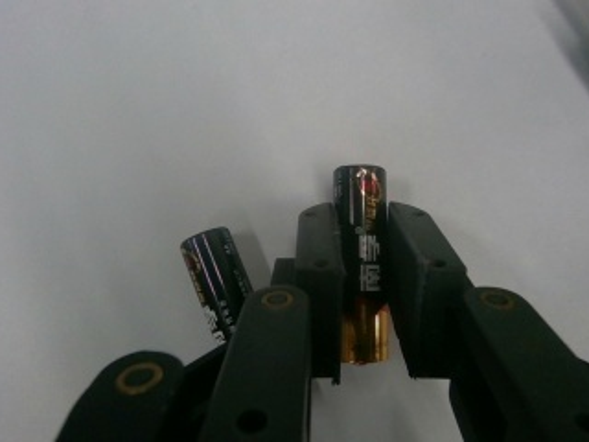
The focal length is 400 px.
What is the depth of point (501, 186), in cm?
11.6
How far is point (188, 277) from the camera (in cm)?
11.6
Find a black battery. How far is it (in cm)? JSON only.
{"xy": [208, 249], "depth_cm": 10.3}
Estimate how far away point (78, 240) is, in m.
0.120
